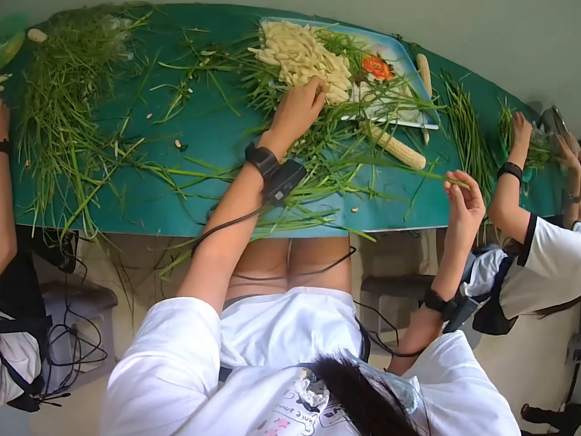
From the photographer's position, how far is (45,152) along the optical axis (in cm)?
34.4

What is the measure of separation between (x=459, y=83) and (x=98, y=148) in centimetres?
102.1

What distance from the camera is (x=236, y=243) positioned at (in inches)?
14.97

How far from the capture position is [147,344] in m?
0.203

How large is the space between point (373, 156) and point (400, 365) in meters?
0.393

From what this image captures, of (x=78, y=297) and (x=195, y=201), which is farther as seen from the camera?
(x=78, y=297)

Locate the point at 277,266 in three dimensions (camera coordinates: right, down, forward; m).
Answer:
(-0.028, 0.108, 0.602)

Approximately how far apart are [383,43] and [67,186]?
86.4 centimetres

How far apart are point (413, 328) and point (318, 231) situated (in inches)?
9.57

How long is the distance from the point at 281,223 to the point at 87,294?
774 mm

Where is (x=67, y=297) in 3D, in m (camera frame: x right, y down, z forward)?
(-0.679, 0.266, 0.602)

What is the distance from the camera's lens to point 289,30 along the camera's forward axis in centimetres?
50.8

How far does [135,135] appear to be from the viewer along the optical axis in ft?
1.353

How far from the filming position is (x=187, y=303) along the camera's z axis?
0.884ft

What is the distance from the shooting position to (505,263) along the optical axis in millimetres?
611

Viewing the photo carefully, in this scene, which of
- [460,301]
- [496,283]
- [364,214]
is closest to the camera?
[460,301]

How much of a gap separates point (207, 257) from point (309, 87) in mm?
322

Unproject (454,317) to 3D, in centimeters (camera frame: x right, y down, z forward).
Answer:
(25.7, 16.0, 35.0)

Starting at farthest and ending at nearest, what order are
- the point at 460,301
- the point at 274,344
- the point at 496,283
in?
the point at 496,283, the point at 274,344, the point at 460,301

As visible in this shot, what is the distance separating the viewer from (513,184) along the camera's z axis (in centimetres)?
45.4

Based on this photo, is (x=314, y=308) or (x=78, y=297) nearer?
(x=314, y=308)

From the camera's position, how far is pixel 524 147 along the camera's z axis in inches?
18.35
